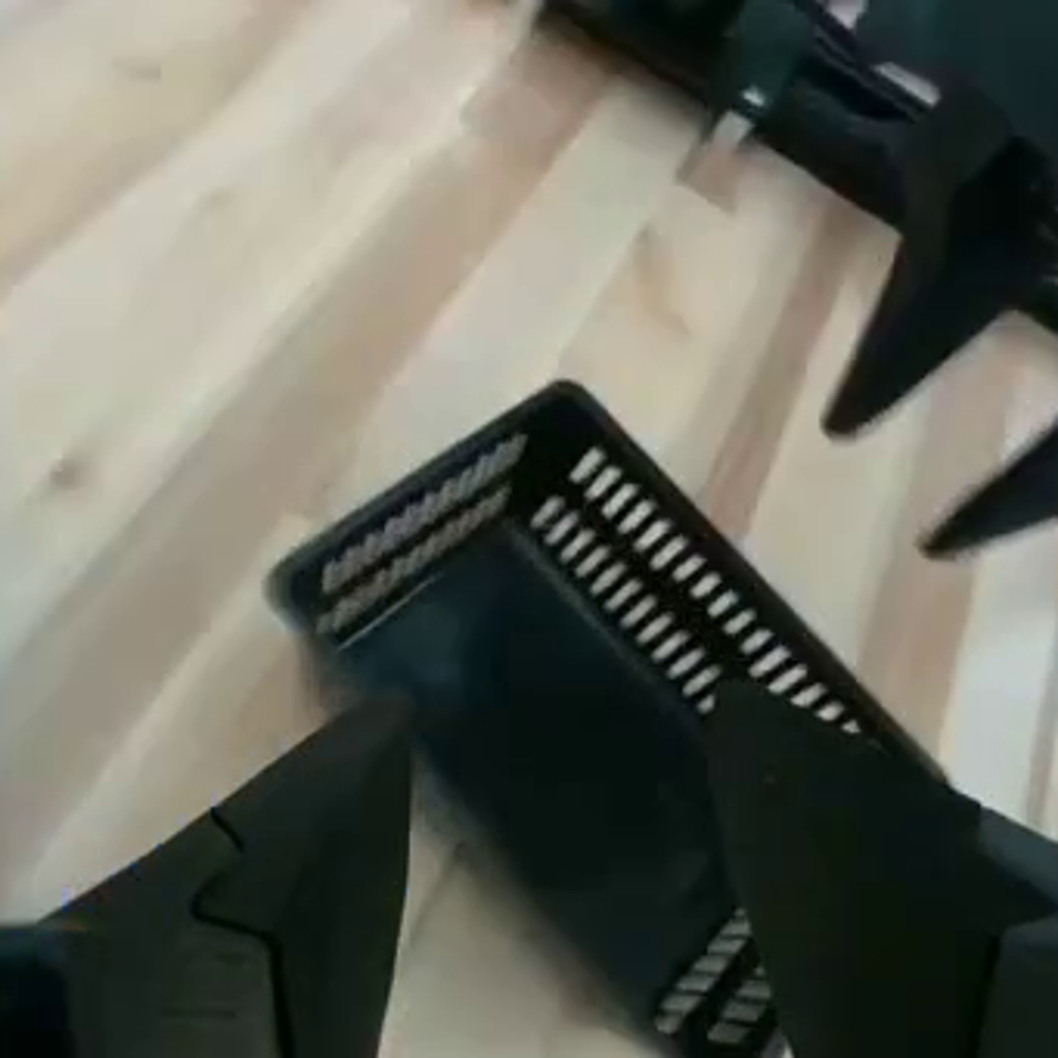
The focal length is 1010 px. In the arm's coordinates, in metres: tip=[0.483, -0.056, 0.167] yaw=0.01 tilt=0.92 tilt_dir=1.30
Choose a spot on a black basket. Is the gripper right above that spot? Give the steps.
Black basket: pixel (525, 591)
Going straight down, the gripper lands at: (283, 959)
Offset right in the image ≈ 0.064 m
Offset up in the image ≈ 0.108 m
Image right, in the arm's axes = (cos(yaw), sin(yaw)) = (cos(0.01), sin(0.01)) = (1.000, 0.010)
Image up, in the arm's axes = (-sin(yaw), cos(yaw)) = (-0.010, 1.000)
Move = offset right × image right + offset up × image up = 0.064 × (1.000, 0.010) + 0.108 × (-0.010, 1.000) = (0.063, 0.109) m
Target = tip + move = (0.483, -0.056) + (0.063, 0.109) = (0.546, 0.053) m
Distance to move = √(0.063² + 0.109²) = 0.126 m
Lined up (within 0.02 m)? 0.126 ≥ 0.02, so no
